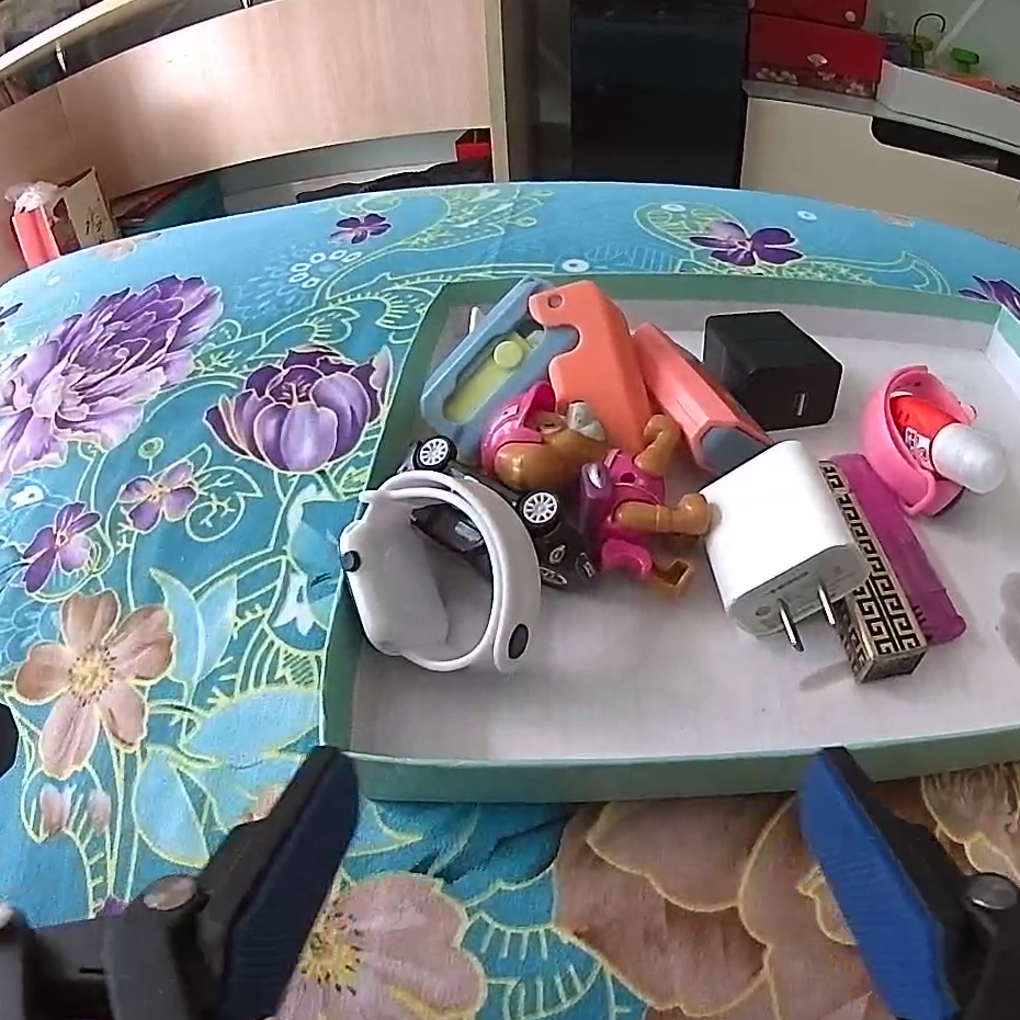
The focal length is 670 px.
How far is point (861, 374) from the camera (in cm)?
28.1
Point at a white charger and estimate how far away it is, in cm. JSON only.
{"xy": [782, 553], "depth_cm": 17.6}
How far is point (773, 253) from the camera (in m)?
0.35
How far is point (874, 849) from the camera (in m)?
0.08
